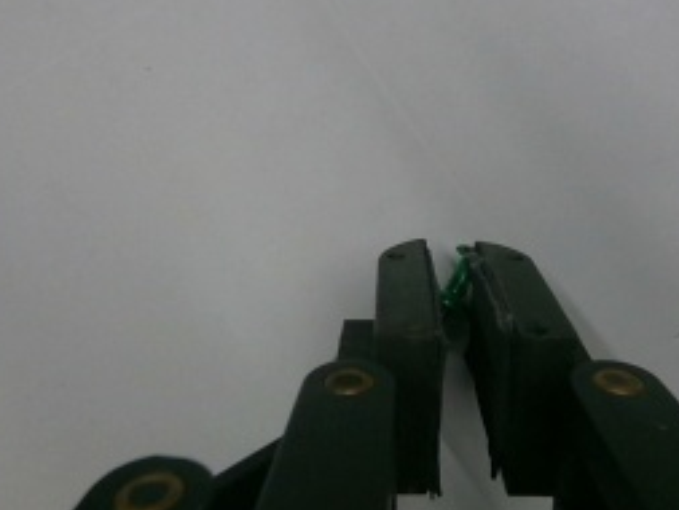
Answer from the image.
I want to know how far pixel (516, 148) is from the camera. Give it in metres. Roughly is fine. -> 0.12 metres.
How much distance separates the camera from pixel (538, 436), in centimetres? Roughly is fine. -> 7 centimetres.
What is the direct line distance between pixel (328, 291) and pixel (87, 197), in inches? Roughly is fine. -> 2 inches.
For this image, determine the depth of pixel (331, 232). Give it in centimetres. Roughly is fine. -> 12 centimetres.
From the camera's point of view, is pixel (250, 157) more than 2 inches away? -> Yep.
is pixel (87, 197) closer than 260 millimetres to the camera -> Yep.
